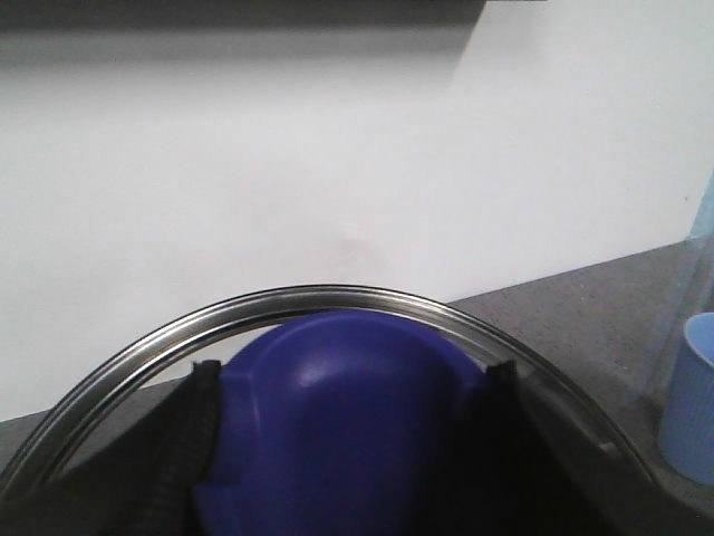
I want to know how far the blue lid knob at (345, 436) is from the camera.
about 0.111 metres
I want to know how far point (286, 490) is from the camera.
about 0.103 metres
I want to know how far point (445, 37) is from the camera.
about 0.424 metres
